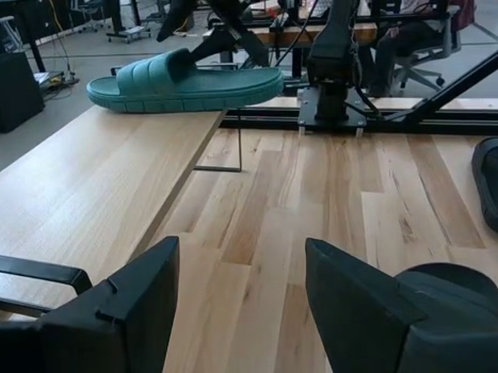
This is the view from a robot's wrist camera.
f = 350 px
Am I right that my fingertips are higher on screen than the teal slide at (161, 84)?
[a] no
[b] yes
[a] no
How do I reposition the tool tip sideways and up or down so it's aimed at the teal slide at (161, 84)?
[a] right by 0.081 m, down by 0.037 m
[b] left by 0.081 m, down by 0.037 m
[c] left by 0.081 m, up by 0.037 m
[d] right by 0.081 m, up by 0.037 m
[c] left by 0.081 m, up by 0.037 m
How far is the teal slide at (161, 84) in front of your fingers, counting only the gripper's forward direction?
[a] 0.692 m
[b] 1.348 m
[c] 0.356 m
[c] 0.356 m
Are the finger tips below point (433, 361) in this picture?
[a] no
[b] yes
[a] no
